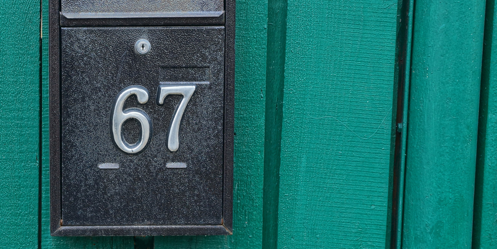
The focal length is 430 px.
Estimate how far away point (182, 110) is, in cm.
47.9
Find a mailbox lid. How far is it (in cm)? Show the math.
Pixel: (148, 167)
Opposite edges: (141, 224), (143, 28)
Apparent size = sqrt((143 - 141)**2 + (224 - 28)**2) = 196 px
Real size ~ 22.1 cm
Depth = focal length * real size / apparent size = 430 * 22.1 / 196 = 48.5 cm
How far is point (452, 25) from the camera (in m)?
0.520
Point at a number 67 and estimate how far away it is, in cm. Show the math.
Pixel: (145, 117)
Opposite edges: (110, 134), (196, 86)
Apparent size = sqrt((196 - 110)**2 + (134 - 86)**2) = 98 px
Real size ~ 11.0 cm
Depth = focal length * real size / apparent size = 430 * 11.0 / 98 = 48.3 cm
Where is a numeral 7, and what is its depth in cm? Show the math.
Pixel: (179, 109)
Opposite edges: (173, 151), (176, 83)
Apparent size = sqrt((176 - 173)**2 + (151 - 83)**2) = 68 px
Real size ~ 7.6 cm
Depth = focal length * real size / apparent size = 430 * 7.6 / 68 = 48.1 cm
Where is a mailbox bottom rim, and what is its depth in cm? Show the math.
Pixel: (139, 230)
Opposite edges: (51, 233), (230, 230)
Apparent size = sqrt((230 - 51)**2 + (233 - 230)**2) = 179 px
Real size ~ 20.6 cm
Depth = focal length * real size / apparent size = 430 * 20.6 / 179 = 49.5 cm
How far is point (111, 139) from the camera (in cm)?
48.0
